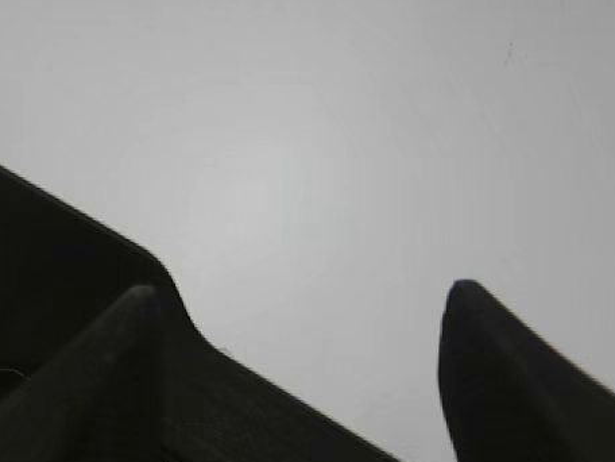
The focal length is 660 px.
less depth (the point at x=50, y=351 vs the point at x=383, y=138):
point at x=383, y=138
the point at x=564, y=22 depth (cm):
39.2
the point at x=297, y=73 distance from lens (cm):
37.4
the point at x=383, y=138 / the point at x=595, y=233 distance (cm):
12.0
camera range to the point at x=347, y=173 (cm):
35.1
